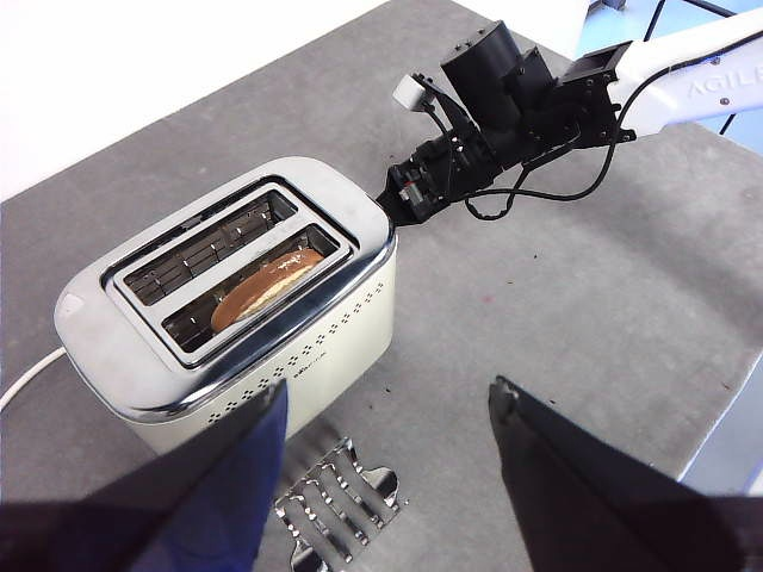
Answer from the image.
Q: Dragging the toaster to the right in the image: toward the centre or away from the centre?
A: Toward the centre
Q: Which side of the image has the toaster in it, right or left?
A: Left
